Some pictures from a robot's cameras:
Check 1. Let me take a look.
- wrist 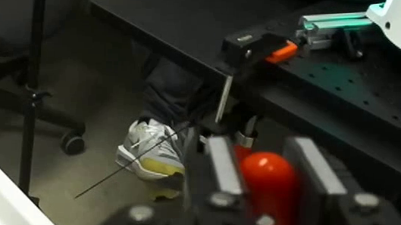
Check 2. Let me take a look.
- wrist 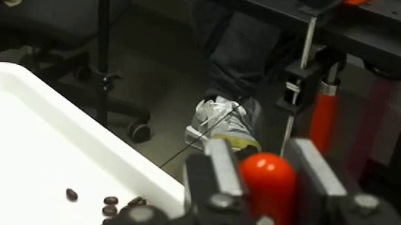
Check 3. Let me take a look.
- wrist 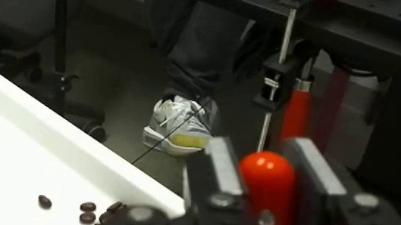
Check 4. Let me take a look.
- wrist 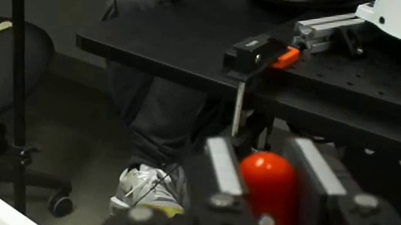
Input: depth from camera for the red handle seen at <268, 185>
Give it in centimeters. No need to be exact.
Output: About 15 cm
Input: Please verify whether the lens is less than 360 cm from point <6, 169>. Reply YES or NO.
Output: YES
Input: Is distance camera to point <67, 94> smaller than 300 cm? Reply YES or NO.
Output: YES
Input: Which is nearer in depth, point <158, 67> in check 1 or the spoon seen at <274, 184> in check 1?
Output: The spoon seen at <274, 184> in check 1
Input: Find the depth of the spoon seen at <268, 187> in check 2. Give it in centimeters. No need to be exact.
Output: About 15 cm
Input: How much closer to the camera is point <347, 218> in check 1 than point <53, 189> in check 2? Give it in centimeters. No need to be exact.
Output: 28 cm
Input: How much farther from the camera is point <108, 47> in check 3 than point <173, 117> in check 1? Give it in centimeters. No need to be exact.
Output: 96 cm
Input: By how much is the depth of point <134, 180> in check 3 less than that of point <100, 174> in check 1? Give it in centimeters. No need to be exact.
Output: 127 cm
